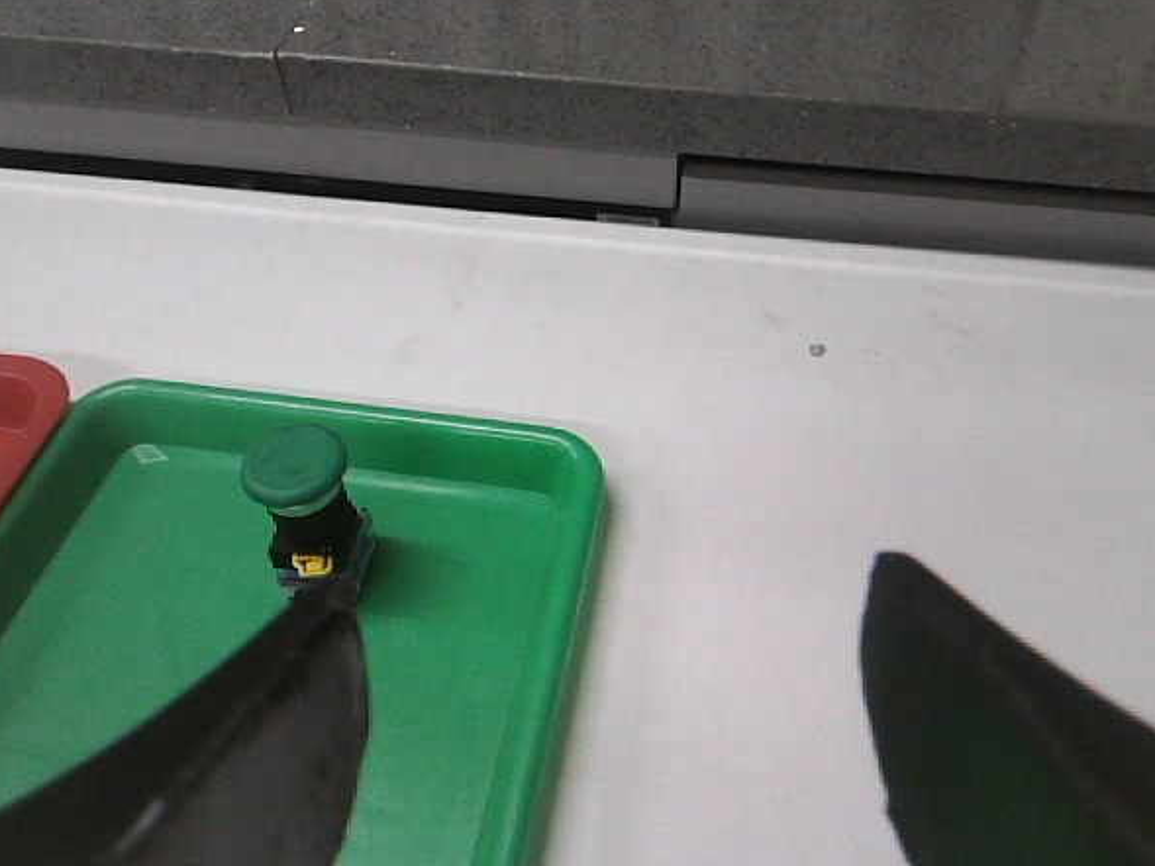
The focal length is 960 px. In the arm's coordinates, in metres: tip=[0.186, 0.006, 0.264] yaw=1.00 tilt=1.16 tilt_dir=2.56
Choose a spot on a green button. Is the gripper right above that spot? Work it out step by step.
Green button: at (291, 473)
Spot straight below the gripper: below the image
Error right in the image ≈ -0.119 m
Error up in the image ≈ 0.170 m
Image right, in the arm's axes = (cos(yaw), sin(yaw)) = (cos(1.00), sin(1.00)) = (0.540, 0.841)
Image up, in the arm's axes = (-sin(yaw), cos(yaw)) = (-0.841, 0.540)
Move = error right * image right + error up * image up = -0.119 * (0.540, 0.841) + 0.170 * (-0.841, 0.540) = (-0.207, -0.008) m
Goal = tip + move = (0.186, 0.006) + (-0.207, -0.008) = (-0.021, -0.002) m
Length of the move = sqrt((-0.207)^2 + (-0.008)^2) = 0.207 m
Lined up (within 0.02 m)? 0.207 >= 0.02, so no
